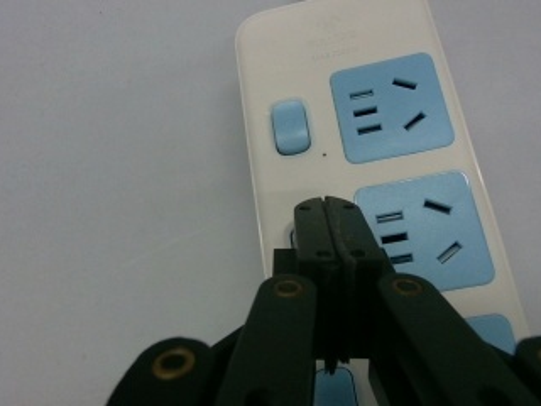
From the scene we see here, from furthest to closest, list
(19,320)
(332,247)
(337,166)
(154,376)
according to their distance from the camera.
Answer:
1. (19,320)
2. (337,166)
3. (332,247)
4. (154,376)

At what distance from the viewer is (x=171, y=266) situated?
0.150 meters

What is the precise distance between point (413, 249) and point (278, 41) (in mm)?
86

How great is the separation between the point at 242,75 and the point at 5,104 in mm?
135

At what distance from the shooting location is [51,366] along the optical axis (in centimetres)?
15.0

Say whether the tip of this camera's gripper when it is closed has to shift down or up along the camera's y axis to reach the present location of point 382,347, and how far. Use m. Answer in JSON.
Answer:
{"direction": "down", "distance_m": 0.020}

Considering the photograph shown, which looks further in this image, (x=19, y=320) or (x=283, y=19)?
(x=19, y=320)

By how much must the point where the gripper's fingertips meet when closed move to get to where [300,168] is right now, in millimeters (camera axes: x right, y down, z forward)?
(-7, -19, 5)

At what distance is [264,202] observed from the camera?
0.118 metres

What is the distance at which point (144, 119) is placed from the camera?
17.1 centimetres

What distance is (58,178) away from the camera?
172mm

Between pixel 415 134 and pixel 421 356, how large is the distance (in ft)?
0.257

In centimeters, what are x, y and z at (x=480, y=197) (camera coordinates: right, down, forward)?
(6.2, -0.2, 10.4)

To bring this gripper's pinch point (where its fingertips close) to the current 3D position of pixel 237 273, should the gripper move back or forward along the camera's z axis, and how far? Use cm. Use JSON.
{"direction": "forward", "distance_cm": 3.1}

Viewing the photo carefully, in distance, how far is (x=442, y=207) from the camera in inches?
4.15

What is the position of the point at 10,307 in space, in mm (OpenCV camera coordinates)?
(-109, 44, 161)

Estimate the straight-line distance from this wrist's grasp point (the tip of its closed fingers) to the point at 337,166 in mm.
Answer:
20

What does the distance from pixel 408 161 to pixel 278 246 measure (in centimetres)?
4.8

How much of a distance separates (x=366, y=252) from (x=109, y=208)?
125mm

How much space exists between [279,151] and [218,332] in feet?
0.236

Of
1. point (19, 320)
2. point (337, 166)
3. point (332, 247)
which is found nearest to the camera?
point (332, 247)

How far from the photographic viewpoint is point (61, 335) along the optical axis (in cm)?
15.3

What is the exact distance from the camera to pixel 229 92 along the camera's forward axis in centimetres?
16.5

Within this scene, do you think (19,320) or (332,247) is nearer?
(332,247)

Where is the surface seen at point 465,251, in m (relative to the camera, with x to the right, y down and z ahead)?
(0.056, 0.014, 0.101)

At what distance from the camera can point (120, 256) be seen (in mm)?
156

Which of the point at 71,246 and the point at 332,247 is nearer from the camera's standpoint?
the point at 332,247
